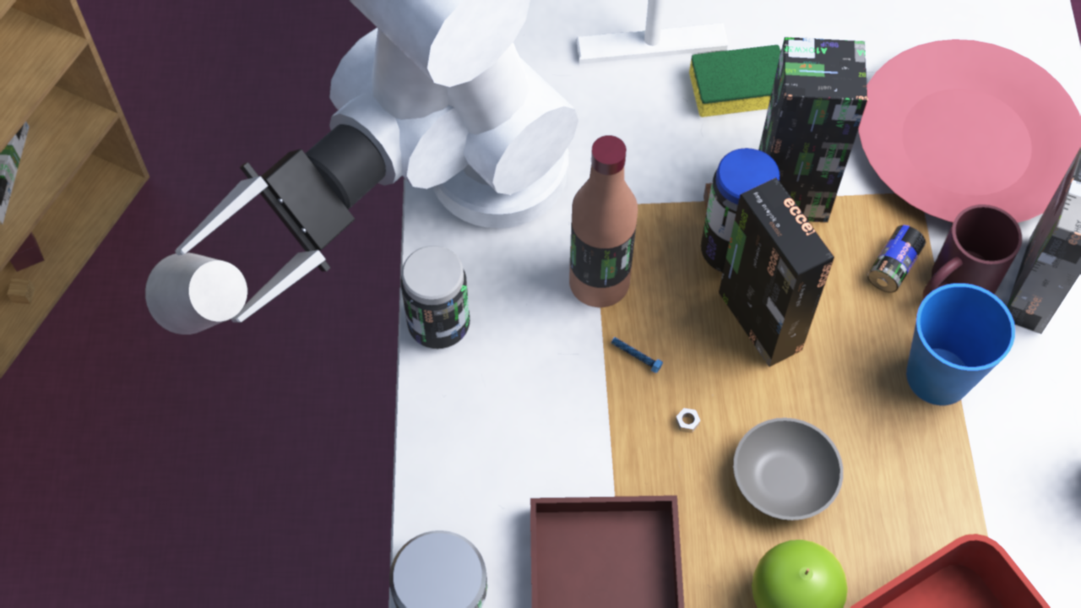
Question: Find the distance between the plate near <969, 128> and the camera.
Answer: 1.57 meters.

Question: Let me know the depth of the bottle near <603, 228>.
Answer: 1.35 meters.

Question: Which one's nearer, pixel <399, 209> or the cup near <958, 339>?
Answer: The cup near <958, 339>.

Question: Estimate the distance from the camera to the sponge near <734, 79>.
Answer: 1.57 meters.

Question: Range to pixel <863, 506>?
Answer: 1.38 meters.

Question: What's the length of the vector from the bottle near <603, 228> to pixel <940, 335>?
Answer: 0.35 meters.

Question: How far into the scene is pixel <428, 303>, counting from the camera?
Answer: 1.37 meters.

